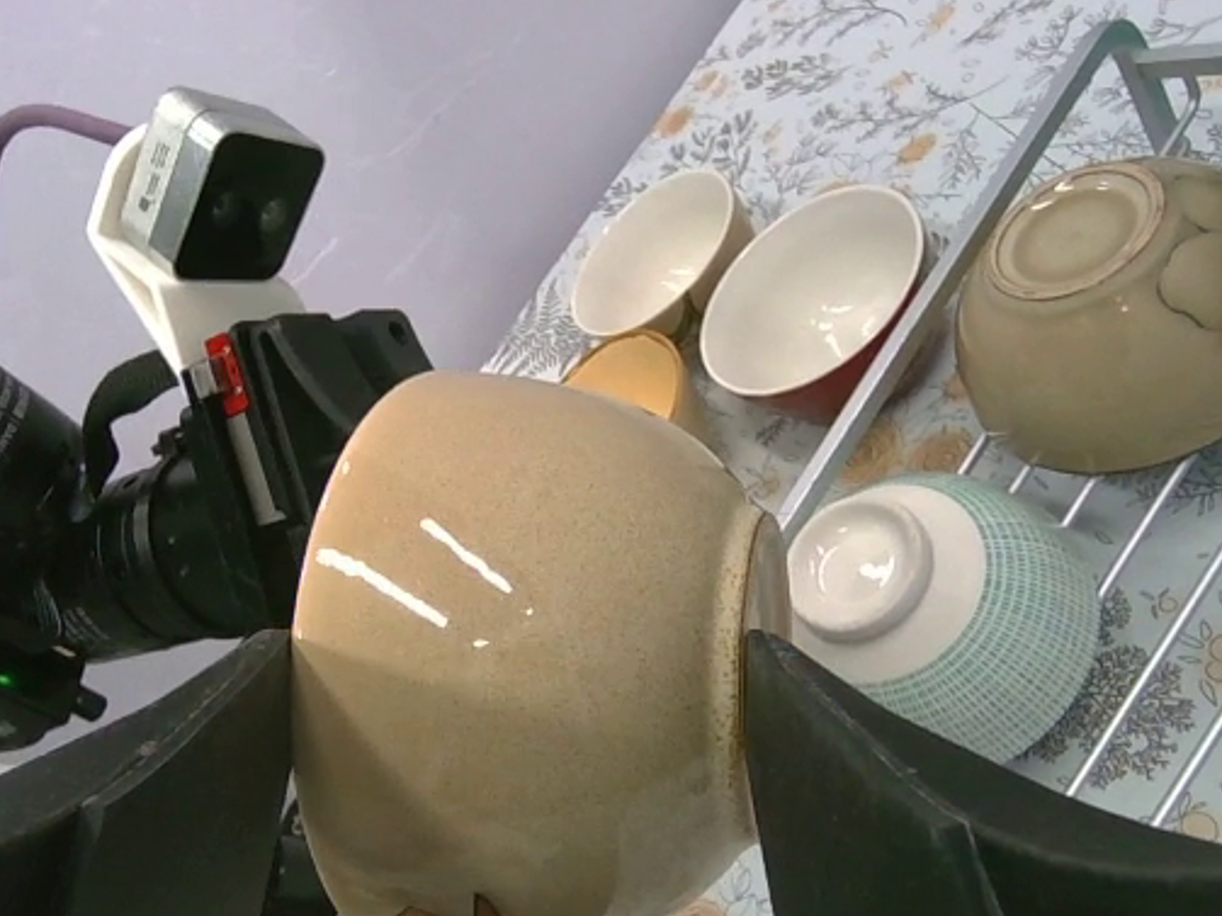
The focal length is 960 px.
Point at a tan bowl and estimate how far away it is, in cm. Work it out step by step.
Position in the image: (1130, 326)
Opposite edges: (1132, 161), (1132, 467)
Size in pixels = 467 - 161 = 306 px
Real size ≈ 9.6 cm
Distance = focal length · real size / size in pixels = 960 · 9.6 / 306 = 30.1 cm
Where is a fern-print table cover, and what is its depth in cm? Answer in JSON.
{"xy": [895, 61], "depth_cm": 57.3}
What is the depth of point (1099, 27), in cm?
34.7
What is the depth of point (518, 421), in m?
0.165
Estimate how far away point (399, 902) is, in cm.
14.9
